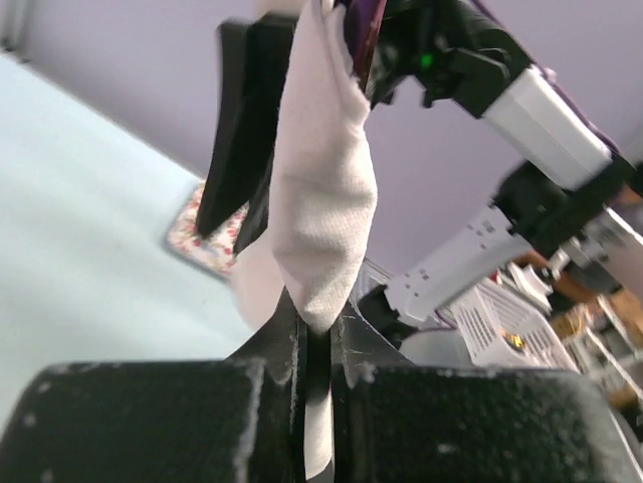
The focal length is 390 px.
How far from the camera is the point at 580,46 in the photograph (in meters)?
0.65

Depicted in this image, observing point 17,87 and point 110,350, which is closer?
point 110,350

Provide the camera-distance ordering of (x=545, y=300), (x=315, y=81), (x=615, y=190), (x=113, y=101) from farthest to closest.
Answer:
(x=545, y=300) → (x=113, y=101) → (x=615, y=190) → (x=315, y=81)

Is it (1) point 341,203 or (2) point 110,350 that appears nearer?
(1) point 341,203

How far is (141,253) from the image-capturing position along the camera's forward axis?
0.55 meters

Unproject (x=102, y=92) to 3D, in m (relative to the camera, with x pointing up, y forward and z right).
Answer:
(0.293, 0.749, -0.427)

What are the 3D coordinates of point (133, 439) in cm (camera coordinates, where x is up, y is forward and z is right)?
(-1.5, 3.1, -1.5)

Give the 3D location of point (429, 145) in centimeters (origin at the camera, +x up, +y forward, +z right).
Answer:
(19.2, 76.3, 20.3)

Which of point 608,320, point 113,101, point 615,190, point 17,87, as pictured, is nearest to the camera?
point 615,190

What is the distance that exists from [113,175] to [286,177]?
628 mm

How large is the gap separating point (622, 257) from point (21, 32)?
1313mm

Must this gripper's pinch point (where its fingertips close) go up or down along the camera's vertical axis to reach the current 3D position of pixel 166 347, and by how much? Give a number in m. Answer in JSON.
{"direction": "down", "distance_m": 0.108}

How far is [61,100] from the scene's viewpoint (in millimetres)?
663

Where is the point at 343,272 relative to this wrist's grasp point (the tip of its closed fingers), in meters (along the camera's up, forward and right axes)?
(0.011, -0.051, 0.006)

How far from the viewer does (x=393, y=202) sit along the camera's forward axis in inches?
33.07

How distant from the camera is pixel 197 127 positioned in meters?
0.77

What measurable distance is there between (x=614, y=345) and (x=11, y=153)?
4128 mm

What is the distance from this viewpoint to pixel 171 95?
74.3 cm

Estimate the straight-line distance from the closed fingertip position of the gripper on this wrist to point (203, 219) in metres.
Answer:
0.10

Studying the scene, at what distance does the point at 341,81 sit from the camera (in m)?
0.08

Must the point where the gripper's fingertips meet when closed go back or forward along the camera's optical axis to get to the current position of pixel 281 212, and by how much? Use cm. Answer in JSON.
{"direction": "back", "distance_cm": 5.8}

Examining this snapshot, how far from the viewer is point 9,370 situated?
0.37 meters

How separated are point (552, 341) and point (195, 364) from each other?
1.23m

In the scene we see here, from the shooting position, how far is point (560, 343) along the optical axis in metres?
1.04

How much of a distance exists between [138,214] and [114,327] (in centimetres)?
20.2

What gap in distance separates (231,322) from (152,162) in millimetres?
338

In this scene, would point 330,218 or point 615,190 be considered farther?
point 615,190
